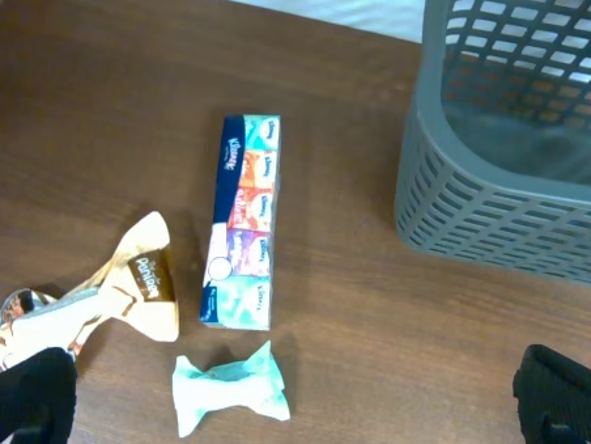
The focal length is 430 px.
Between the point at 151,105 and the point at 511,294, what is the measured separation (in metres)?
0.559

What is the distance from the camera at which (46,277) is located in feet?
1.716

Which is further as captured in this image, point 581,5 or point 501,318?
point 501,318

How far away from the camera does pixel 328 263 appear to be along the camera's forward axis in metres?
0.539

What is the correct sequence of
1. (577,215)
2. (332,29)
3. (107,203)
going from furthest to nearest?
(332,29) > (107,203) > (577,215)

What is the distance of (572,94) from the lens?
0.545 m

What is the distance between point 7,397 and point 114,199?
1.738 feet

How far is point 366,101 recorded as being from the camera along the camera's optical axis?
2.087 feet

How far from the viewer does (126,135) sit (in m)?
0.601

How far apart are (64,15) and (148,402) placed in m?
0.601

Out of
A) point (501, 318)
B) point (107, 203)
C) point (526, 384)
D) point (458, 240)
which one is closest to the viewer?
point (526, 384)

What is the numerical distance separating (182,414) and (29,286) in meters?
0.245

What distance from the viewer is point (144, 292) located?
477 mm

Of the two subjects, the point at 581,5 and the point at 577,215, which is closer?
the point at 577,215

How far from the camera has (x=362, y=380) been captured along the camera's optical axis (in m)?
0.488

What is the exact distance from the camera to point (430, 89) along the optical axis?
299 millimetres

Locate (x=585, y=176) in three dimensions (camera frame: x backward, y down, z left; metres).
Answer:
(-0.569, -0.064, -0.404)

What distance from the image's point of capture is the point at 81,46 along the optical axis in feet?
2.157

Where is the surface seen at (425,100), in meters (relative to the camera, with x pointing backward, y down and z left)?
(-0.296, -0.086, -0.092)

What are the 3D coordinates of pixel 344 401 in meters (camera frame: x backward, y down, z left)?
(-0.479, 0.203, -0.056)

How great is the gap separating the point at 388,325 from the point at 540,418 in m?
0.455

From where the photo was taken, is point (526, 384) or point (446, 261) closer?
point (526, 384)

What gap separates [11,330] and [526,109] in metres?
0.689
